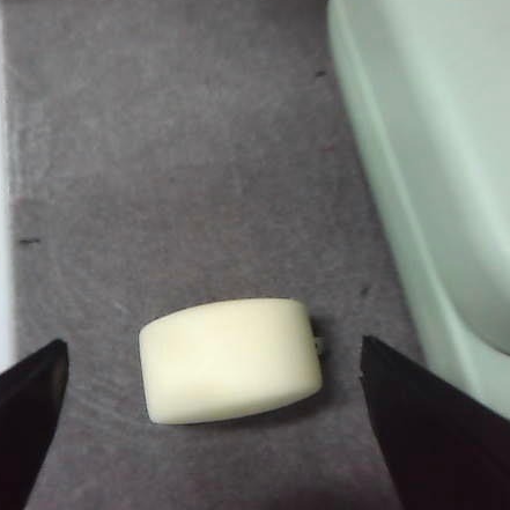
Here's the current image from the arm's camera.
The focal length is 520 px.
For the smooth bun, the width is 37 mm.
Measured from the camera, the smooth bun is 165 mm away.
